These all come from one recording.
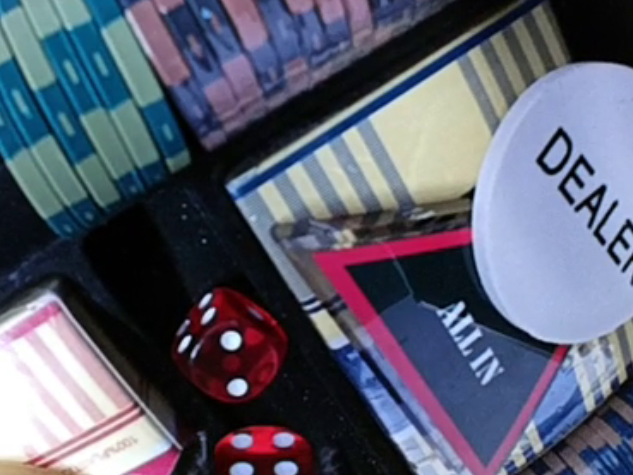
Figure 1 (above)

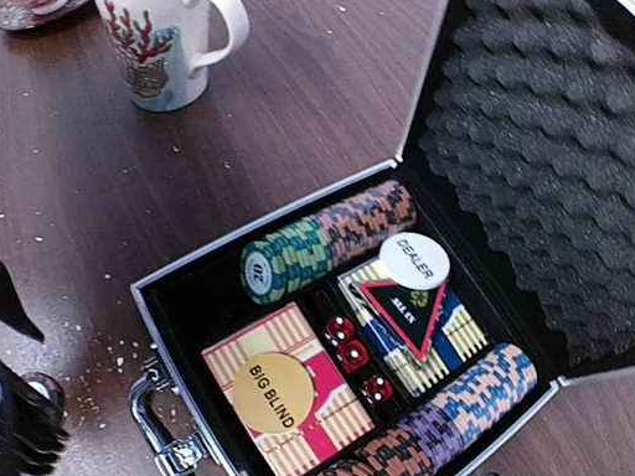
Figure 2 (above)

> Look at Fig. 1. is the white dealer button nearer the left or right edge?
Right
